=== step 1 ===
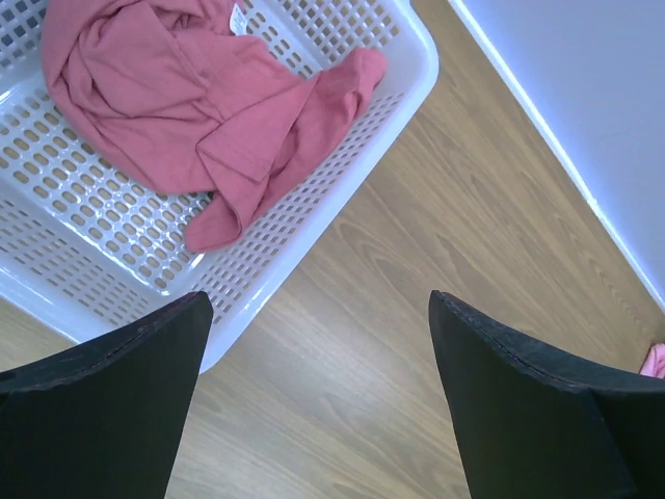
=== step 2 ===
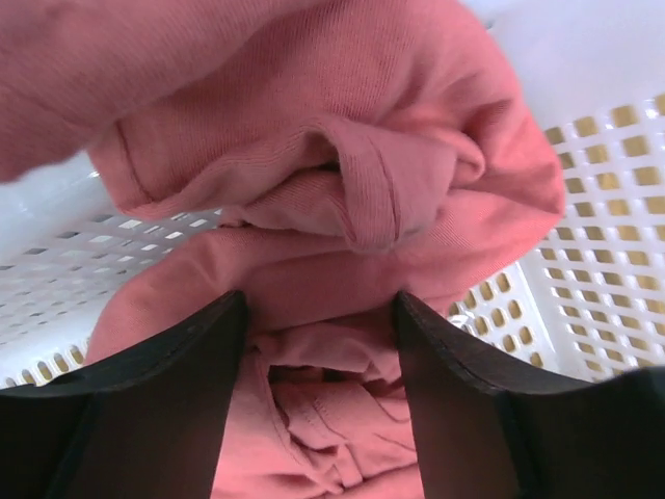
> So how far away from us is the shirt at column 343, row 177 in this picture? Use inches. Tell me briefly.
4.0 inches from the camera.
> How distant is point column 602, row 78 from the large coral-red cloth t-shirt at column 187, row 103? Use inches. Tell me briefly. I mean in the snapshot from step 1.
Roughly 18.5 inches.
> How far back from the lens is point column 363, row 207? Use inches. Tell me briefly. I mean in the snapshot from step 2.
It's about 4.1 inches away.
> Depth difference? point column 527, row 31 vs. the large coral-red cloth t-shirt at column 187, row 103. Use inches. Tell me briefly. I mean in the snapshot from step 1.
Roughly 6.7 inches.
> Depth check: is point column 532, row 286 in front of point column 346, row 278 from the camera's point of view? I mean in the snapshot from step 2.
Nope.
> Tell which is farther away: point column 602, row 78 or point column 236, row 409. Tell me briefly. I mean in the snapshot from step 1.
My answer is point column 602, row 78.
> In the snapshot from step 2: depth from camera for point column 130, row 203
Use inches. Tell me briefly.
Somewhere near 4.4 inches.
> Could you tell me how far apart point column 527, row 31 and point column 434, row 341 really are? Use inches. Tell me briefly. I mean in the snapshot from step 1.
Close to 19.6 inches.
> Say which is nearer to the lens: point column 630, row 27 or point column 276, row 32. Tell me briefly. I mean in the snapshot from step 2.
Point column 276, row 32, by the look of it.
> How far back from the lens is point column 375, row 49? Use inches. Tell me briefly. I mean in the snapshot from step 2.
I'd say 4.0 inches.
